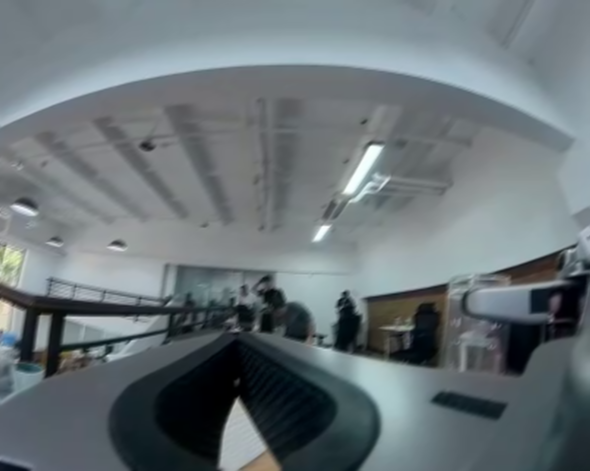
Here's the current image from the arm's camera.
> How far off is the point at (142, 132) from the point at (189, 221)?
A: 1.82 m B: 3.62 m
B
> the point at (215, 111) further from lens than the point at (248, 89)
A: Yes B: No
A
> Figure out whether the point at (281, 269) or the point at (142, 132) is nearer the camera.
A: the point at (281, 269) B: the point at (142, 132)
B
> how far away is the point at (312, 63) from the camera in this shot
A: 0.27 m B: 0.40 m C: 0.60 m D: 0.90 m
D
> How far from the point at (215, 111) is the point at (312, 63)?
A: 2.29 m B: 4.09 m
A
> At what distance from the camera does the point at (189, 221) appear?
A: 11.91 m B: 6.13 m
B
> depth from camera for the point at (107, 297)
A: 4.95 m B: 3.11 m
A
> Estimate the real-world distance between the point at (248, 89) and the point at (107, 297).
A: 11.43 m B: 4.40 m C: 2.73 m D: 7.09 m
D
